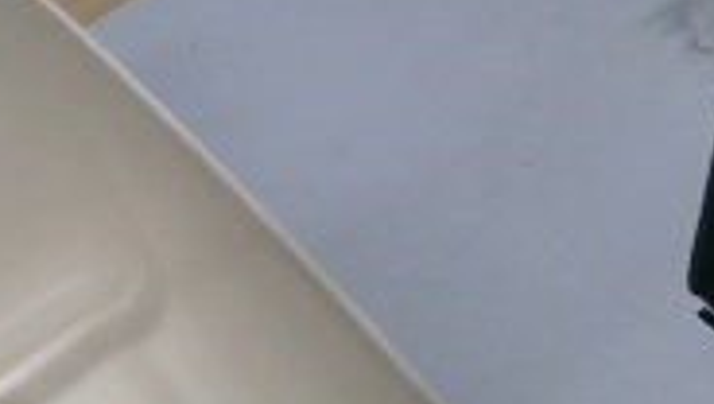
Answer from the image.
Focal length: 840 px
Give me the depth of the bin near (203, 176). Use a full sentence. Along the camera's viewing axis, the bin near (203, 176) is 18.4cm out.
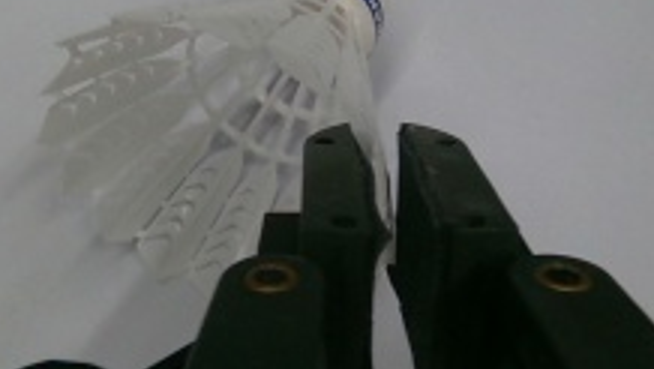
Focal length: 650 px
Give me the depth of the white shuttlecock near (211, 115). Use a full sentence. Along the camera's viewing axis, the white shuttlecock near (211, 115) is 13.0cm out.
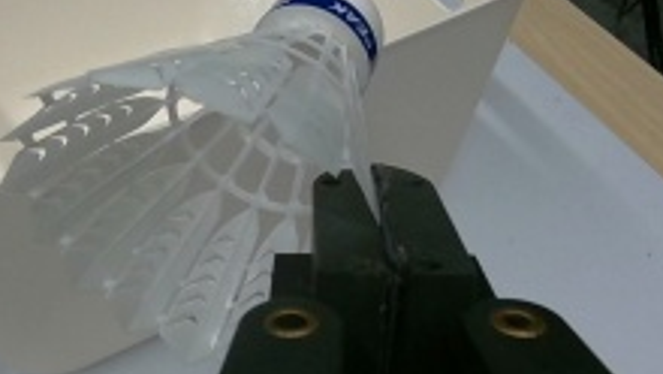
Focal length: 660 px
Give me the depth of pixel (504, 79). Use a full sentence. Along the camera's viewing axis, pixel (504, 79) is 42.2cm out.
